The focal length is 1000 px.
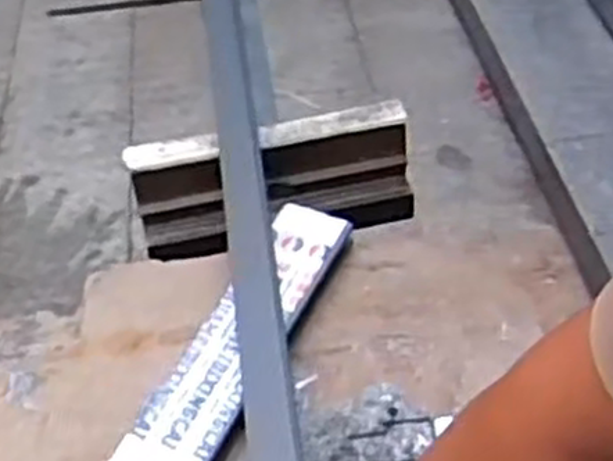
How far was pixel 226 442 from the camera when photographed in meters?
0.893

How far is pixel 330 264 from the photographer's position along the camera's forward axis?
1.041 m

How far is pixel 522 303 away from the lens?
1.018 metres

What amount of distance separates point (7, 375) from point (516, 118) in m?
1.688

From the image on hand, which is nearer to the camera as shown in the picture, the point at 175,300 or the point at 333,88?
the point at 175,300

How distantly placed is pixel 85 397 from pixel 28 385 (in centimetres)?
5.3

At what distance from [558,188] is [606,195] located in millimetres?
103

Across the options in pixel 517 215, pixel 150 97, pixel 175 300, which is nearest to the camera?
pixel 175 300

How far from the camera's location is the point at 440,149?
95.86 inches

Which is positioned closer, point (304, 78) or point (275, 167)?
point (275, 167)

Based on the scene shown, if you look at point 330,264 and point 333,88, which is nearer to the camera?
point 330,264

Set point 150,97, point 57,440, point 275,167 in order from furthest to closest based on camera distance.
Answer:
point 150,97, point 275,167, point 57,440

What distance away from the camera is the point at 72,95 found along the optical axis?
2.649 m

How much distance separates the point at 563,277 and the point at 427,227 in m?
1.204

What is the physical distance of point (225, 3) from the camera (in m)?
1.147

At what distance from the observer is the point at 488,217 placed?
7.476ft

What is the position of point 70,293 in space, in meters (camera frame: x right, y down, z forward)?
(-0.466, 0.122, 2.101)

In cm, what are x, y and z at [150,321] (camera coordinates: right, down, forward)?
(-15.0, 8.7, 101.9)

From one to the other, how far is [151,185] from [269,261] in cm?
17.6

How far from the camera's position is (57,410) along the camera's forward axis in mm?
948

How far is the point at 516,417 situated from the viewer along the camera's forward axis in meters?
0.471

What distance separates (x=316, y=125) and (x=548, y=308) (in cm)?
33.4

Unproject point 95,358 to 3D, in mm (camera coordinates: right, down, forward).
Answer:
(-197, 119, 995)
